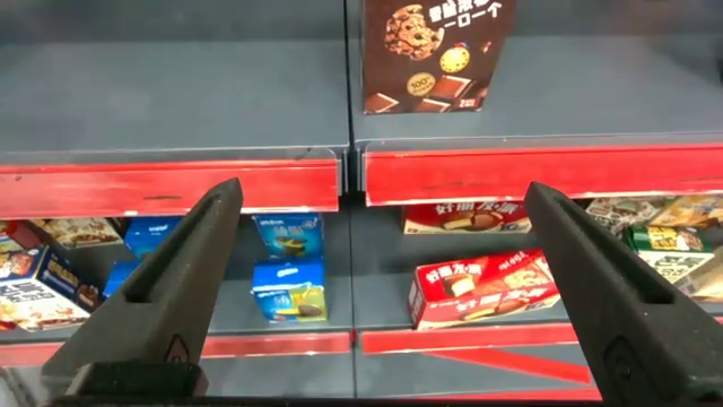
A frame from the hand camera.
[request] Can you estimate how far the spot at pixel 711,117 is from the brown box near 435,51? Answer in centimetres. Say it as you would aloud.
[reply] twenty-three centimetres
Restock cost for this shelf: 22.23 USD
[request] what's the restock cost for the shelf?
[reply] The restock cost is 22.23 USD.
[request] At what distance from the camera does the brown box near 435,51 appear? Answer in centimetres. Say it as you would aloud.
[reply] twenty-four centimetres
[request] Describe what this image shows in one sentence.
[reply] A robot gripper's two dark fingers are in front of grey store-style shelves with red edge strips, holding assorted boxed snacks.
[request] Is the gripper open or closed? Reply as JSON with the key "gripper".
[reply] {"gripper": "open"}
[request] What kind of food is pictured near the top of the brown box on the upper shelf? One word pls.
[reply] Cookie
